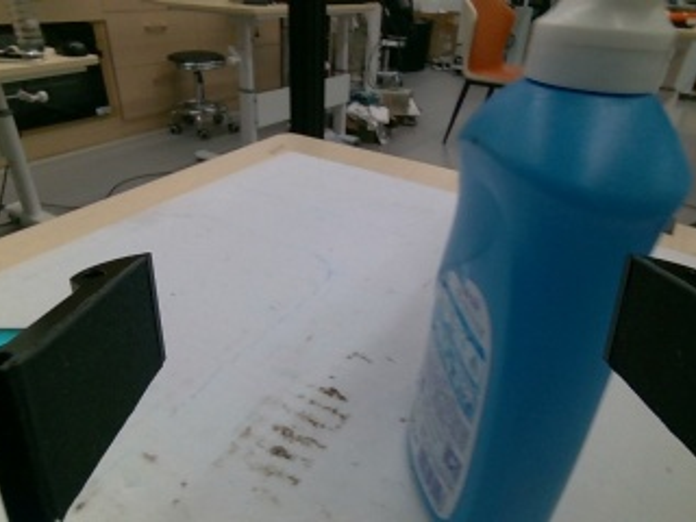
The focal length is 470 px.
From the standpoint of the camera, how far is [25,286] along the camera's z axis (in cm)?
32.5

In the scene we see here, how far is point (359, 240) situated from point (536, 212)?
11.57 inches

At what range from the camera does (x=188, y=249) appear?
382 mm

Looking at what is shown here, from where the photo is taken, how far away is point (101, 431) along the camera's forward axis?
71mm

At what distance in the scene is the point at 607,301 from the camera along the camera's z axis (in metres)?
0.125

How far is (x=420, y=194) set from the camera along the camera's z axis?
19.97 inches

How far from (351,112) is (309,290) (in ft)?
9.034

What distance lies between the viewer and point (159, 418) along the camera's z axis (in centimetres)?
23.7

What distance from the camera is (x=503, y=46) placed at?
271.1cm

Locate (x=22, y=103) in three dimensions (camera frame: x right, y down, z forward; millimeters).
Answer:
(-1510, -732, 2152)

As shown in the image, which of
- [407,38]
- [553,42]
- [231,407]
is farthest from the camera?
[407,38]

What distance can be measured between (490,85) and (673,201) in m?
2.873

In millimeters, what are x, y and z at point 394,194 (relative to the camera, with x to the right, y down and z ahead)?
(49, -70, 500)

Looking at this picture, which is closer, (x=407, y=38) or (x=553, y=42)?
(x=553, y=42)

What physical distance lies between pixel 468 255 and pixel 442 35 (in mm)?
5084

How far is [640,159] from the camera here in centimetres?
11.1

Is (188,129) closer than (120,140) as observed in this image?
No
